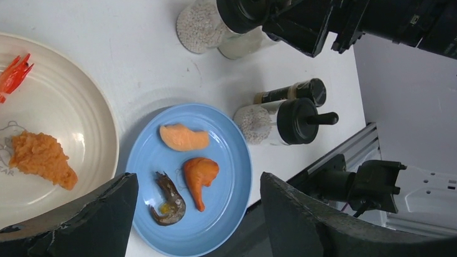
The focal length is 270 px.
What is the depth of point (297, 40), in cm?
29.7
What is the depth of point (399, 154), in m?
0.736
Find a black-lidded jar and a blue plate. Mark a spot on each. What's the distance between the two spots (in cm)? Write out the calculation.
Black-lidded jar: at (296, 120), depth ≈ 34.4 cm
Blue plate: at (184, 240), depth ≈ 35.9 cm
Offset in the image plane ≈ 21.4 cm
Depth offset = 35.9 - 34.4 = 1.5 cm
Straight-line distance = √(offset in the image plane² + depth offset²) = √(21.4² + 1.5²) = 21.5 cm
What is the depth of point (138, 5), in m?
0.334
